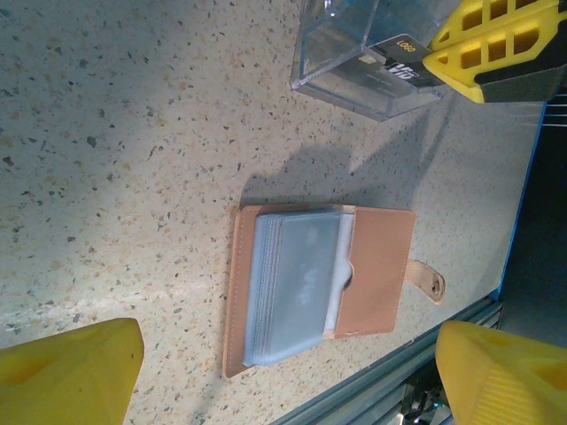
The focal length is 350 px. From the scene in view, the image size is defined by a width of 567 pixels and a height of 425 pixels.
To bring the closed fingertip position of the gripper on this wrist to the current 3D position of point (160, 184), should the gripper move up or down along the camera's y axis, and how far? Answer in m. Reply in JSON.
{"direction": "up", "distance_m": 0.047}

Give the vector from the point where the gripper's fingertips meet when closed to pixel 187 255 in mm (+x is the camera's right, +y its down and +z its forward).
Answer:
(-50, -12, 84)

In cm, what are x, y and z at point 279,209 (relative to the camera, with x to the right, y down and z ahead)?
(-0.2, -0.2, 20.9)

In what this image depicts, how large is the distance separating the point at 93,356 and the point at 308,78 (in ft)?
0.60

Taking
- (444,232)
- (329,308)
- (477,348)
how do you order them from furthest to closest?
(444,232) → (329,308) → (477,348)

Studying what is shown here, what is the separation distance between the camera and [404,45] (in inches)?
7.09

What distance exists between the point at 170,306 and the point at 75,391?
11.1cm

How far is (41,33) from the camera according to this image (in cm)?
11.8

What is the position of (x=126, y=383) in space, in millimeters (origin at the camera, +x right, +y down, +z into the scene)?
(-40, 43, 86)

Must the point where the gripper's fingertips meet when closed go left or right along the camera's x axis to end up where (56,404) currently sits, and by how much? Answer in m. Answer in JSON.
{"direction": "left", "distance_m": 0.042}

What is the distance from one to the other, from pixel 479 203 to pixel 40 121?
509 millimetres

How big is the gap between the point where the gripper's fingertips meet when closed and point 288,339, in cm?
13.7

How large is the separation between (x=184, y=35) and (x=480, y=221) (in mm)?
490

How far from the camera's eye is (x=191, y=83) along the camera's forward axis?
0.16 meters

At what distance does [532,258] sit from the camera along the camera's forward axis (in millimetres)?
674

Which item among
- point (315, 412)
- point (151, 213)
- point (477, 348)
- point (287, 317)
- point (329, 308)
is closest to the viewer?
point (477, 348)

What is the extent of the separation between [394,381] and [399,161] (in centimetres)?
26.3

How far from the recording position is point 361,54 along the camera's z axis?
0.617 ft

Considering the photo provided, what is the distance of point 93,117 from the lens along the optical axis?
13.4cm

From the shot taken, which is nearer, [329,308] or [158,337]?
[158,337]

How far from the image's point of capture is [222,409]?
8.54 inches

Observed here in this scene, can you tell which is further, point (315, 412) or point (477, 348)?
point (315, 412)

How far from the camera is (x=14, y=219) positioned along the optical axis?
0.12 metres

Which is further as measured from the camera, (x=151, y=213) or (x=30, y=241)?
(x=151, y=213)

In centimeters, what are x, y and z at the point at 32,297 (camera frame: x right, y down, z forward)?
(-9.8, 3.3, 13.3)

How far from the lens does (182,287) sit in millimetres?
178

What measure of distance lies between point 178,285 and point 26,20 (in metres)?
0.12
